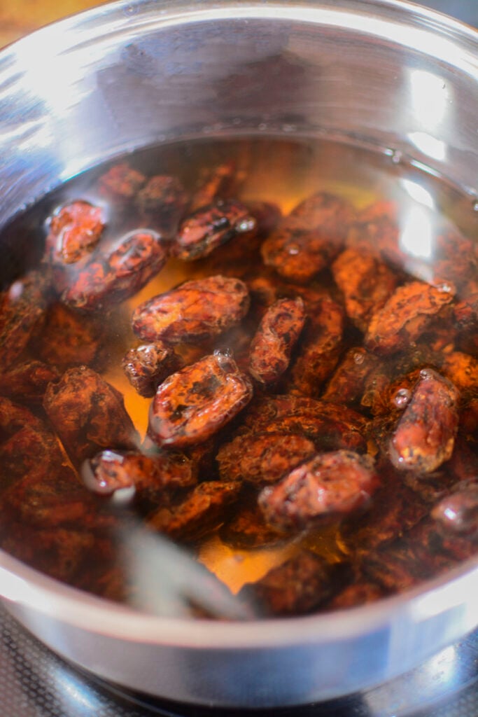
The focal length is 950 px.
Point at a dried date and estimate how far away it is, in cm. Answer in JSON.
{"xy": [192, 310], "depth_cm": 28.5}
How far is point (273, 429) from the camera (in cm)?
26.2
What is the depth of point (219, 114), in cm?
34.6
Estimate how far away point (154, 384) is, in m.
0.275
